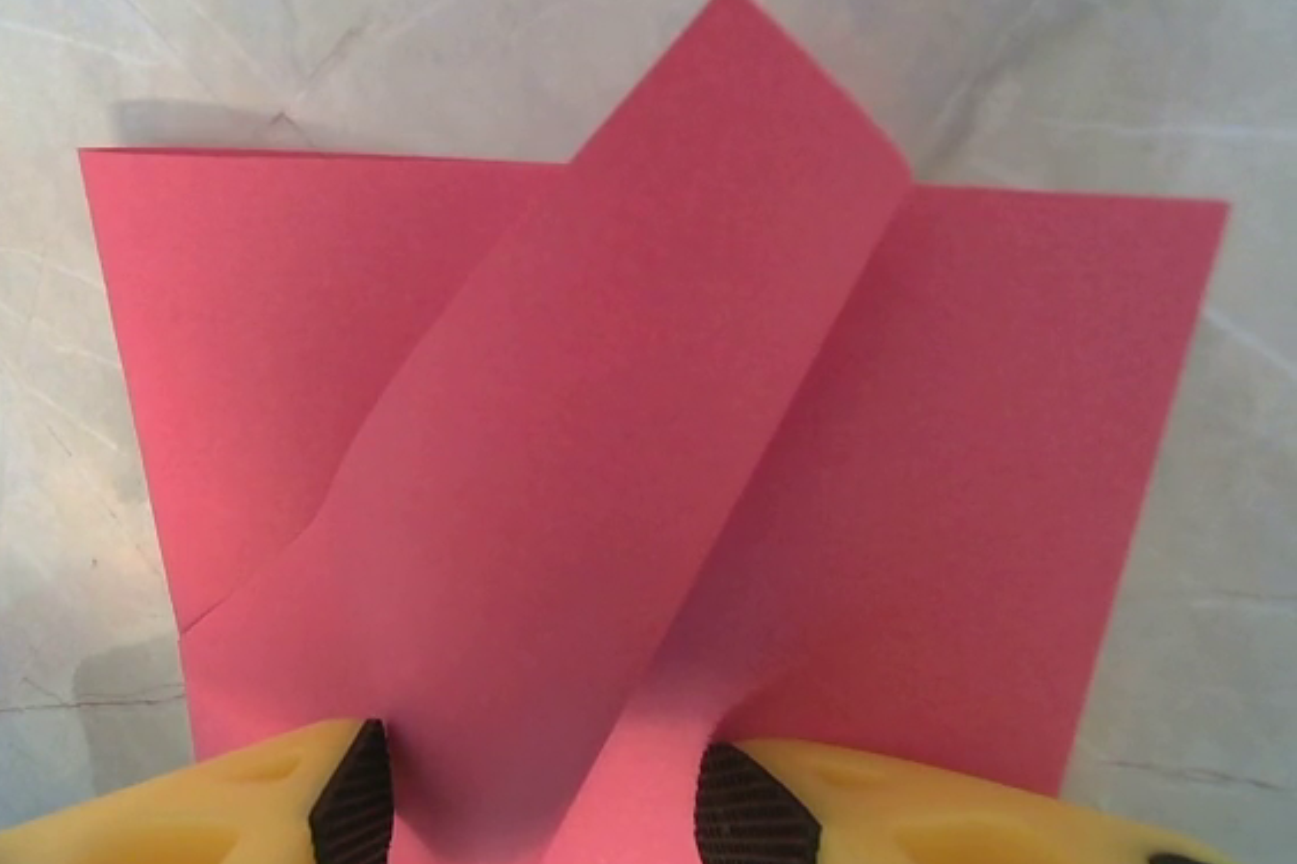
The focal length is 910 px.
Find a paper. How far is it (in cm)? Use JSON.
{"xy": [643, 443], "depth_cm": 7.7}
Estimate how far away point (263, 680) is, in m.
0.104
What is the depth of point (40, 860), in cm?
6.4
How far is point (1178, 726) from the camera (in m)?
0.071
